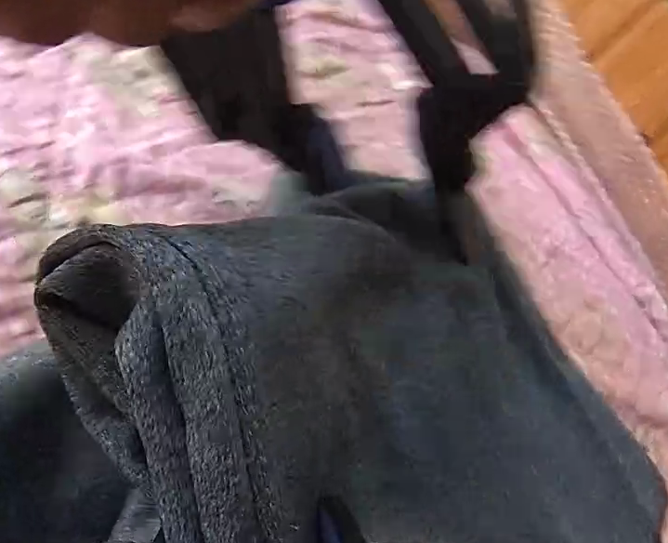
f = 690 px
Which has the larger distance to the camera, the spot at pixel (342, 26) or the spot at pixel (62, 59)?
The spot at pixel (342, 26).
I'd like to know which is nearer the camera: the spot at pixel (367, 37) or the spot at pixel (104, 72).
The spot at pixel (104, 72).
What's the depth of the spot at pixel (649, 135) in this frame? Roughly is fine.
56 centimetres.
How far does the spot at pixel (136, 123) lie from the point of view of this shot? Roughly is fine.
27 centimetres.
